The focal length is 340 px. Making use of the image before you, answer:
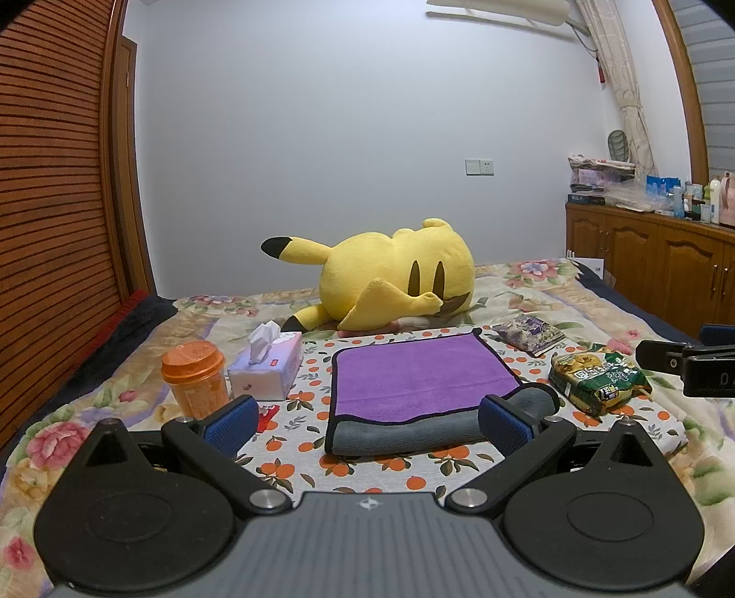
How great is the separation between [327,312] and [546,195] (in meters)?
1.69

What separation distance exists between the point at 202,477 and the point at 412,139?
192.5 centimetres

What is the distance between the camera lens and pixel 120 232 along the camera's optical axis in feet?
2.60

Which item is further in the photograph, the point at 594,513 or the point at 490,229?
the point at 490,229

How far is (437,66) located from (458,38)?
0.27 metres

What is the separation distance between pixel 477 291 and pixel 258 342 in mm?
720

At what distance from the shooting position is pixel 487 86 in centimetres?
157.4

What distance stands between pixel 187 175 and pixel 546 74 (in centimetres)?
227.9

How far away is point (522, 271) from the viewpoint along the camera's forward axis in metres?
1.13

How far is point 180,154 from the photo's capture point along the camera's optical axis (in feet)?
5.22

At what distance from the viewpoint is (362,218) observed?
5.961ft

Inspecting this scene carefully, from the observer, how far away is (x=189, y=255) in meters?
1.80

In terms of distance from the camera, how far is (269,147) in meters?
1.64

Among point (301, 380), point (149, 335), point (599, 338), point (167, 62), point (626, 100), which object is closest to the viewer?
point (301, 380)

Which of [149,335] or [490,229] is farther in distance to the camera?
[490,229]

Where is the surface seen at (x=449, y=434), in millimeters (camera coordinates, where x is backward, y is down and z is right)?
(-390, 140, 96)

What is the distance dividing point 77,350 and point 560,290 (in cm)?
138.6

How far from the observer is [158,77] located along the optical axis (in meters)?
1.39

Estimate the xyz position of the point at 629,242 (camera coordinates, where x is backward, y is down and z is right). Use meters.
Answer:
(-1.308, -0.380, 1.285)

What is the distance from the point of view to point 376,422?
42.6 cm

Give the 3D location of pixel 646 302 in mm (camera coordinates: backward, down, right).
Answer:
(-1243, -76, 1322)

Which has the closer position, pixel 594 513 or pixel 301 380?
pixel 594 513

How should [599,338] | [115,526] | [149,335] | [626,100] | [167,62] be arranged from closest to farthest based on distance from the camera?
[115,526] → [599,338] → [149,335] → [626,100] → [167,62]
